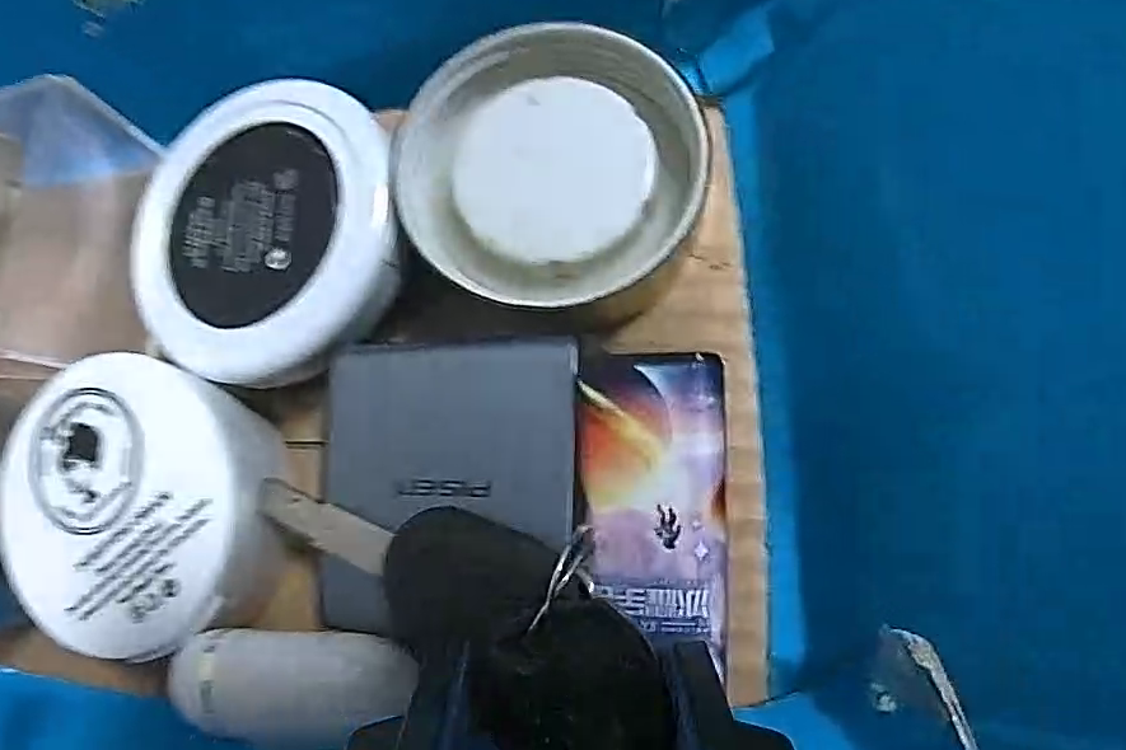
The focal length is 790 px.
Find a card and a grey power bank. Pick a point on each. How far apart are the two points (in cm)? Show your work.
Card: pixel (654, 473), depth ≈ 12.0 cm
Grey power bank: pixel (452, 435), depth ≈ 13.6 cm
Gap in the image plane ≈ 3.4 cm
Depth gap = 13.6 - 12.0 = 1.6 cm
Total distance = sqrt(gap in the image plane^2 + depth gap^2) = sqrt(3.4^2 + 1.6^2) = 3.8 cm
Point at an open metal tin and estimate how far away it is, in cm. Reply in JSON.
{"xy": [555, 183], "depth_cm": 14.3}
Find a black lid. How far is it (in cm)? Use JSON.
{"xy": [262, 231], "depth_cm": 15.3}
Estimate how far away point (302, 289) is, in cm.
15.0
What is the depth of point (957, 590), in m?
0.114
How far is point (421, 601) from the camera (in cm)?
12.7
